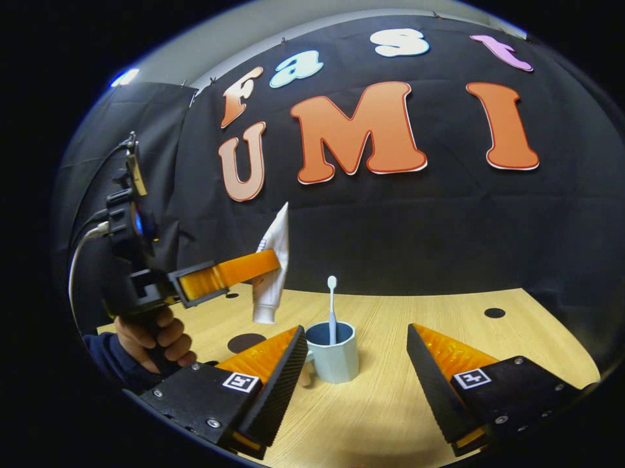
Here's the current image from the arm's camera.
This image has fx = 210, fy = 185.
Question: Which is the closer of the two, the pale blue cup at x=333, y=356 or the dark round coaster at x=246, y=340?
Answer: pale blue cup

Question: Say which is more distant from the camera: the point at x=350, y=172 or the point at x=262, y=219.
Answer: point at x=262, y=219

Question: Which is closest to the camera between the point at x=208, y=325 and the point at x=461, y=228?
Answer: point at x=461, y=228

Question: Tell me how far into the scene the point at x=497, y=152 sits, measured from the camera. [cm] Just the number.
Answer: 29.7

Question: Which is the far one, the point at x=439, y=301 or the point at x=510, y=325?
Answer: point at x=439, y=301

